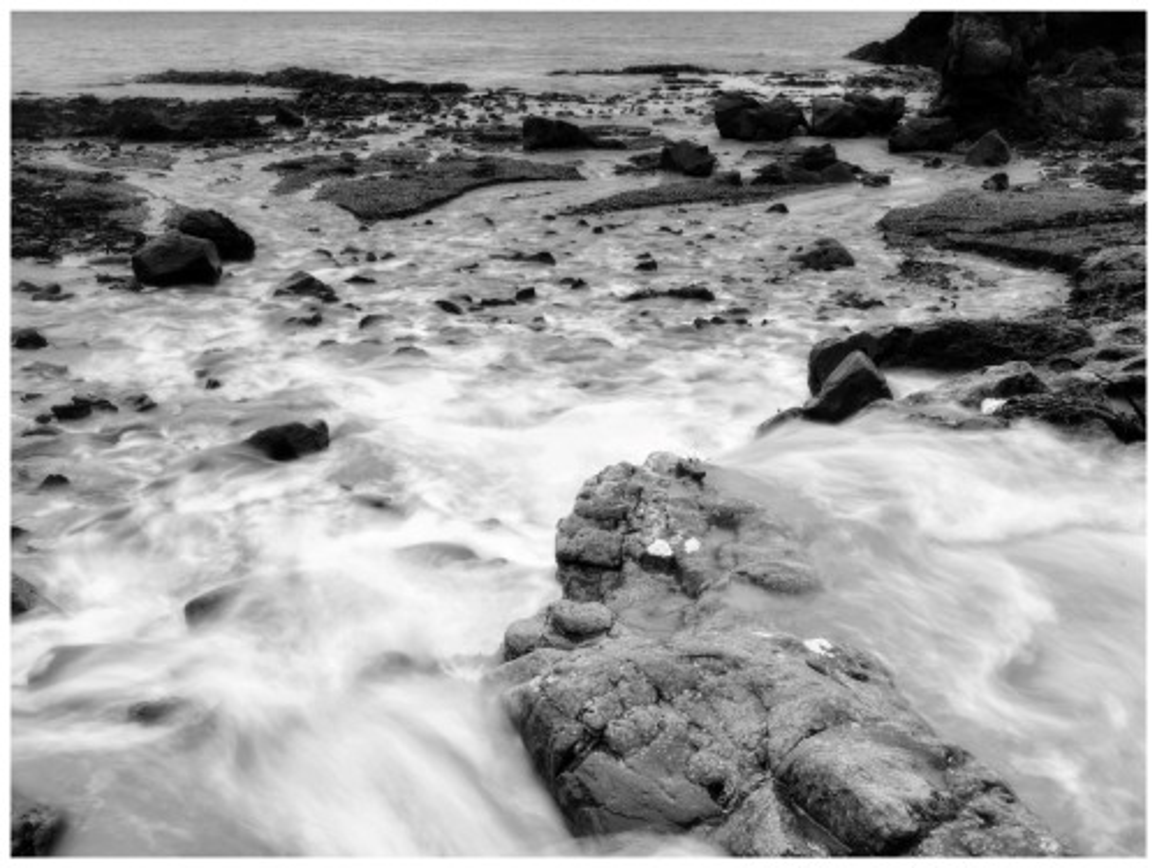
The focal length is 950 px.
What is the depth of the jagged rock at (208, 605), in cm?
580.1
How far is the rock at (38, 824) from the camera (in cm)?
389.3
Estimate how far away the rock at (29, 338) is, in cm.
1021.1
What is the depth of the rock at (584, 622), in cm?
500.0
